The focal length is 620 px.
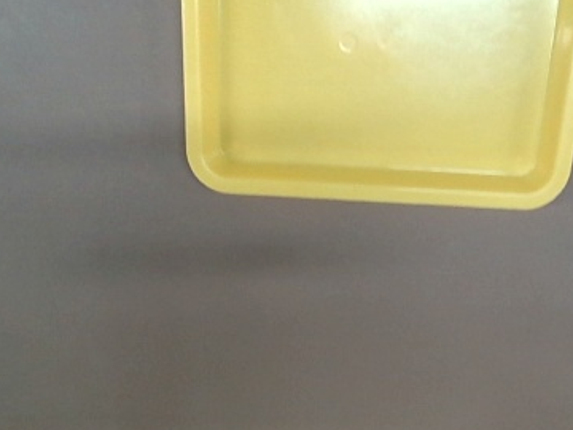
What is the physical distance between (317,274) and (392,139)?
14.8 centimetres

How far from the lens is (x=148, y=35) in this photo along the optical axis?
21.88 inches

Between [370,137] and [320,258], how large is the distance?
12.4 centimetres

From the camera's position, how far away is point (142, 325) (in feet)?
2.09

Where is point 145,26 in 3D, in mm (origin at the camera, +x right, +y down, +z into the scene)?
(-121, -163, 554)

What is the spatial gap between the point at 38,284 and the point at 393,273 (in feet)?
1.17

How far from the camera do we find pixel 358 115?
21.61 inches

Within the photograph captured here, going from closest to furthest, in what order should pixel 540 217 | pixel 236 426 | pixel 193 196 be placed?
pixel 540 217 < pixel 193 196 < pixel 236 426

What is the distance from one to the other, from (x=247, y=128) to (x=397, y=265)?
189 millimetres

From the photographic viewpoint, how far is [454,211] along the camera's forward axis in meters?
0.56

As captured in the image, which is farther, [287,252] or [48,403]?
[48,403]

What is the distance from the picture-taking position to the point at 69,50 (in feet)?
1.87

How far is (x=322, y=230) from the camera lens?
581 millimetres

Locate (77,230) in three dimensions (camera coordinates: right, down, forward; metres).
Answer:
(-0.203, 0.016, 0.617)

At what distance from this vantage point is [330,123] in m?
0.55

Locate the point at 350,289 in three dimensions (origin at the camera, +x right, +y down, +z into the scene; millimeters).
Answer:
(63, 72, 594)

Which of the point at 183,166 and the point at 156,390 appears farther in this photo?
the point at 156,390

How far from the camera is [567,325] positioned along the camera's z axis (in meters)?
0.57

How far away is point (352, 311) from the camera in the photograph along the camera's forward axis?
0.60m

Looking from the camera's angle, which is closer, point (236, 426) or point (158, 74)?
point (158, 74)

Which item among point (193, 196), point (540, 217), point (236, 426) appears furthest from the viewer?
point (236, 426)

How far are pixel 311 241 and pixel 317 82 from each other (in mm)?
147

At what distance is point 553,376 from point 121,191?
0.46 meters
